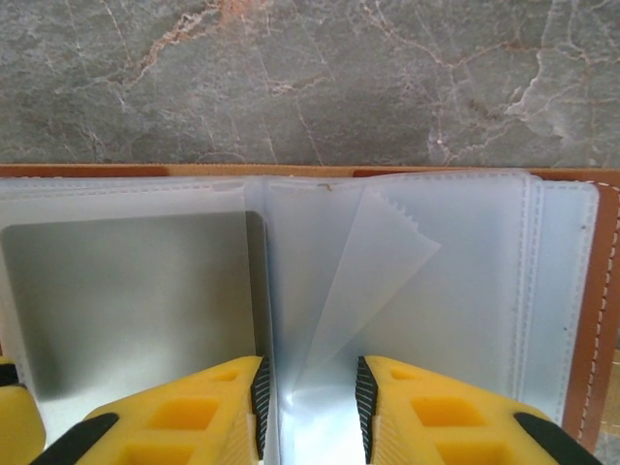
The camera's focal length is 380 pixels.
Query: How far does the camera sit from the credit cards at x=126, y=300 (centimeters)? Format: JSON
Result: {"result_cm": 8.6}
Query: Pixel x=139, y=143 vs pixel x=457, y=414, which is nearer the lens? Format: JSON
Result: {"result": "pixel x=457, y=414"}
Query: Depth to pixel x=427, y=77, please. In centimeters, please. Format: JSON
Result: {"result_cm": 8.0}
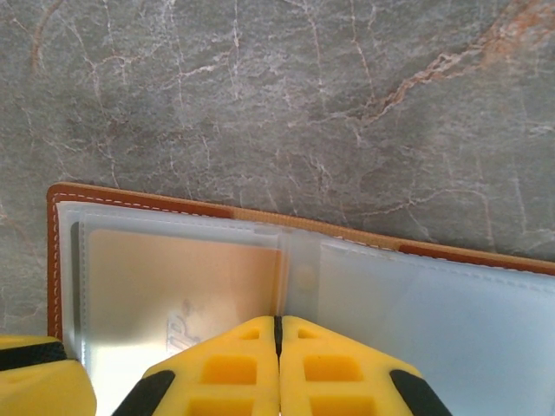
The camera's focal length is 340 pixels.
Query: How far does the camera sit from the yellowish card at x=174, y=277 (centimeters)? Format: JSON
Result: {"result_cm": 9.5}
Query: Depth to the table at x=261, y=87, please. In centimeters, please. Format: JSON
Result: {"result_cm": 8.5}
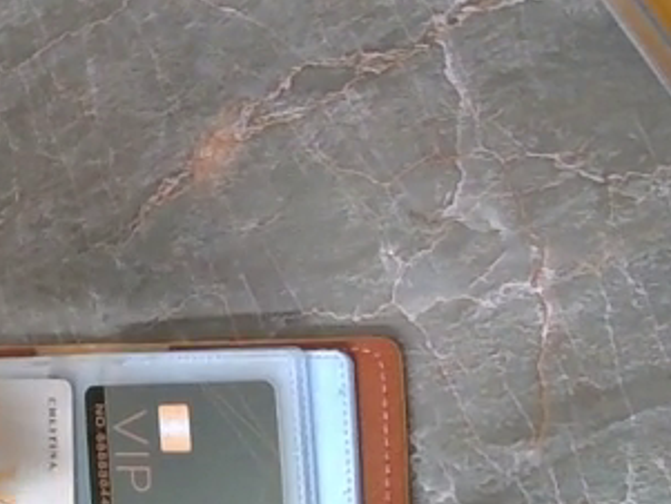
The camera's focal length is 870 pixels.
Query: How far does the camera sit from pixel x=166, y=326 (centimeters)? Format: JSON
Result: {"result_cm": 22.0}
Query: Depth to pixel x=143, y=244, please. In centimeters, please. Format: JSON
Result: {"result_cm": 22.3}
